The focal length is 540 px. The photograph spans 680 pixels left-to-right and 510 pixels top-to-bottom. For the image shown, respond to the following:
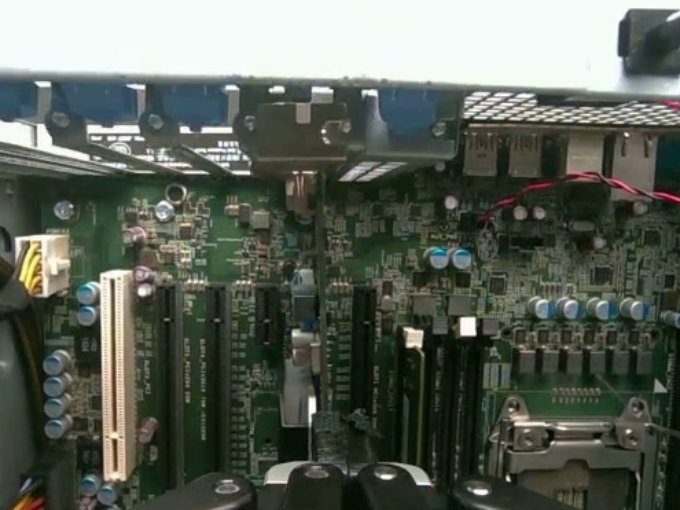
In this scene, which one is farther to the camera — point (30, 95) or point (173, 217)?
point (173, 217)

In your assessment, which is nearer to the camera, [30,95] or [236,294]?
[30,95]

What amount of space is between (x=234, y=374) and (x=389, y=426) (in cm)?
7.1

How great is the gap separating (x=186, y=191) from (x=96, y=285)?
0.05 metres

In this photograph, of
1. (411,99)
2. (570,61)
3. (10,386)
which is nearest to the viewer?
(570,61)

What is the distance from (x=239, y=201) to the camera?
8.86 inches

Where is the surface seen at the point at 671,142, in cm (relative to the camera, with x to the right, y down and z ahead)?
(13.5, -4.6, 22.5)

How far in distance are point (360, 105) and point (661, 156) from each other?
171mm

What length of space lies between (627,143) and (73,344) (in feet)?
0.77

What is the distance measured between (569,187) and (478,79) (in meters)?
0.17

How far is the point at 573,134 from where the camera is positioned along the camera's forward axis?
0.20 meters

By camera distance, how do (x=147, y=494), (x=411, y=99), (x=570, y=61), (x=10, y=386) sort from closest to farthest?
(x=570, y=61) < (x=411, y=99) < (x=10, y=386) < (x=147, y=494)

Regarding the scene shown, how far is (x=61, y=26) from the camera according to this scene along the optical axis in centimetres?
7.2

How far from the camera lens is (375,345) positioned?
9.16 inches

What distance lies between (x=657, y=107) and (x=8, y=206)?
23.1cm

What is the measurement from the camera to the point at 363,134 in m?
0.12

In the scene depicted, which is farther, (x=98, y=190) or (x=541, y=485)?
(x=541, y=485)

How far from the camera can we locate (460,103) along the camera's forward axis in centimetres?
11.9

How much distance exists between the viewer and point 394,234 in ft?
0.76

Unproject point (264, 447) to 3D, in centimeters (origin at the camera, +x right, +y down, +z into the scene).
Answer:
(-3.3, 8.4, 23.3)

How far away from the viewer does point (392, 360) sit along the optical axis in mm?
234

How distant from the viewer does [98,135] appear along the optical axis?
0.12 meters

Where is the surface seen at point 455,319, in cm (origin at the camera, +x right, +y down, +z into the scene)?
(4.7, 2.7, 22.4)
